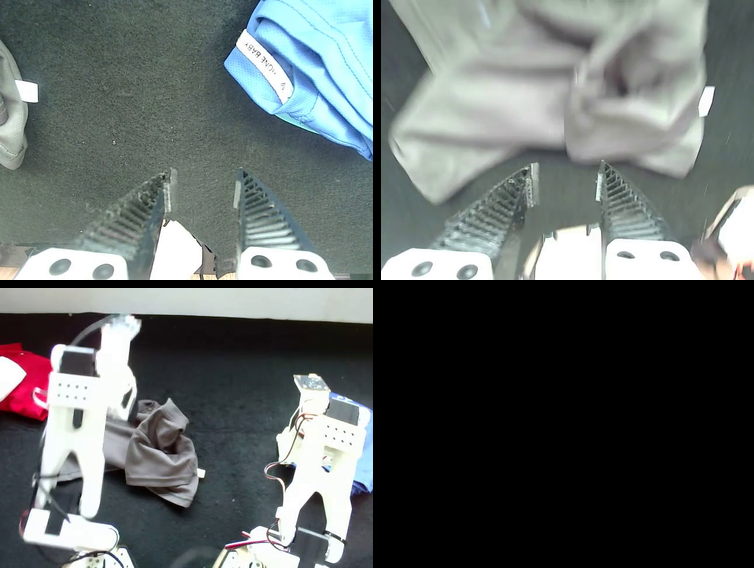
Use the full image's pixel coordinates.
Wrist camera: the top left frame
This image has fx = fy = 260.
the point at (330, 28) camera depth: 0.144m
larger camera distance the printed label at pixel (266, 66) or the point at (153, 63): the point at (153, 63)
lens-to-point at (313, 237) distance: 0.276m
nearer to lens (the point at (231, 94) / the point at (201, 239)): the point at (231, 94)
